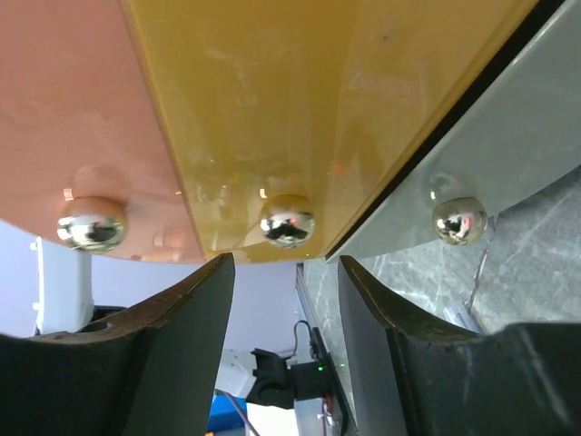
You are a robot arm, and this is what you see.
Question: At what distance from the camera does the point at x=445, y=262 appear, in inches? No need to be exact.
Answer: around 11 in

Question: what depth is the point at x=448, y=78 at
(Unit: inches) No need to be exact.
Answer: around 3 in

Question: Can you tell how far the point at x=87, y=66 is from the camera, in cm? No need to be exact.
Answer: around 8 cm

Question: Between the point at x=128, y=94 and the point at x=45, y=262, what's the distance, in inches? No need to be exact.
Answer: around 19 in

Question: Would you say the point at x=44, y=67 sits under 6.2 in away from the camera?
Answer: yes

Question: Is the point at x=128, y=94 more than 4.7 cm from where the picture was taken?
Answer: yes

